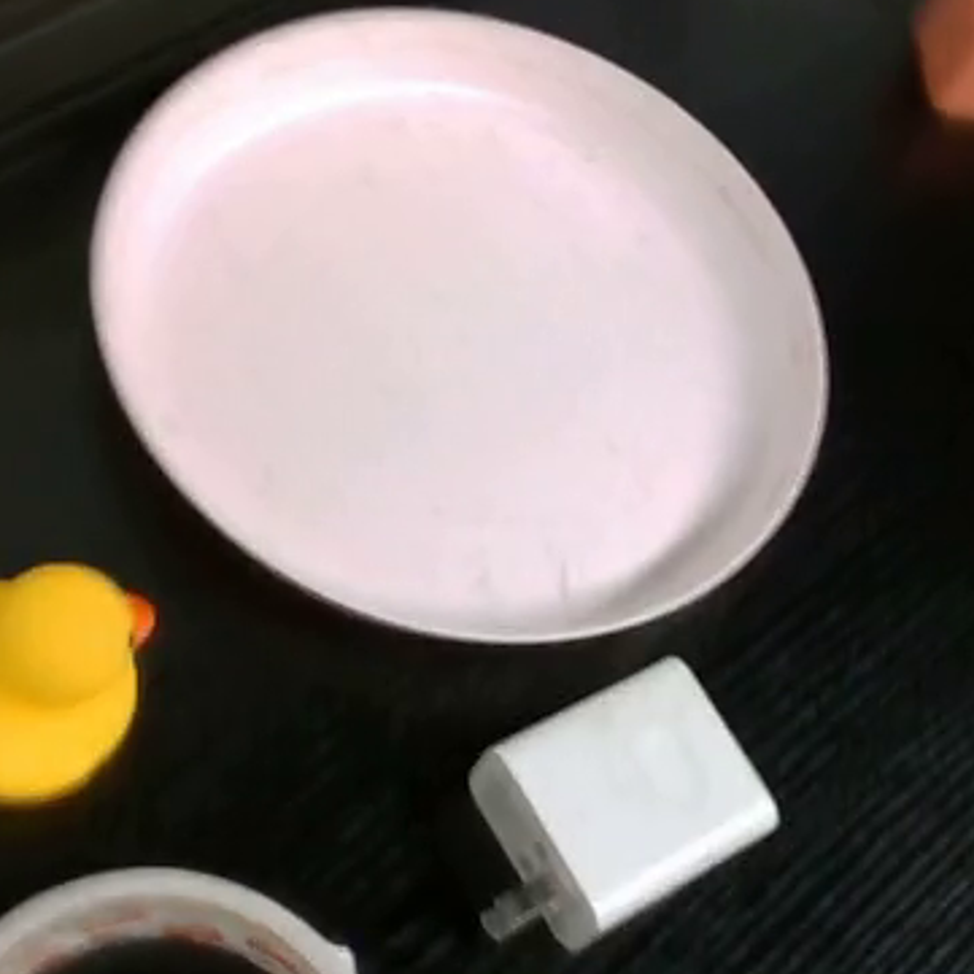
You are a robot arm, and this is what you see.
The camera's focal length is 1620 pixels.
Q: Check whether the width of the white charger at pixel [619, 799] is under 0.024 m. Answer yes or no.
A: no
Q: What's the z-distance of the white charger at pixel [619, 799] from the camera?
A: about 0.355 m
